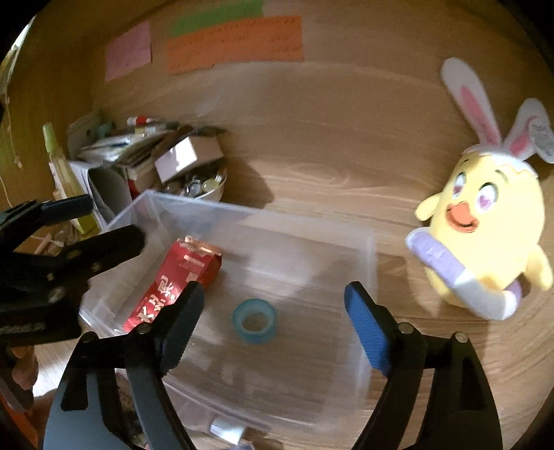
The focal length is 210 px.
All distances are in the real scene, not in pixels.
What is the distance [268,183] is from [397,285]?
22.8cm

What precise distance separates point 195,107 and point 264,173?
0.15 metres

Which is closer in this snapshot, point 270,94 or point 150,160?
point 270,94

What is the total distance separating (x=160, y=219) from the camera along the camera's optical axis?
0.839 feet

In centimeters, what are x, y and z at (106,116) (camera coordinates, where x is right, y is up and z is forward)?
(-36.0, 24.2, 30.4)

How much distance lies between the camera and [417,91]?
0.17 metres

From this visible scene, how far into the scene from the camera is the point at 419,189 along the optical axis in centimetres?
24.4

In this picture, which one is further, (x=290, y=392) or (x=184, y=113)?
(x=184, y=113)

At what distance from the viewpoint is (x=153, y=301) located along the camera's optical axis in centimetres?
18.7

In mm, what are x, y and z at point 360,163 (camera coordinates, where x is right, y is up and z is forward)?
(115, 87, 255)

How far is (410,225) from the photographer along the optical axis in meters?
0.28

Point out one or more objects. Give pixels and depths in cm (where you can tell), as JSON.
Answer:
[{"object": "teal tape roll", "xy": [254, 320], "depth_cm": 17.7}, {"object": "yellow plush chick", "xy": [485, 235]}]

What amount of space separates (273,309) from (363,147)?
218mm

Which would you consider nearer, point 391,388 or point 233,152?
point 391,388

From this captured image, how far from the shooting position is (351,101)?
0.683ft

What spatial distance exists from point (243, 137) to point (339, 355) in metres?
0.29

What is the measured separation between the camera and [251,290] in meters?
0.22

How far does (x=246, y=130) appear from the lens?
10.73 inches
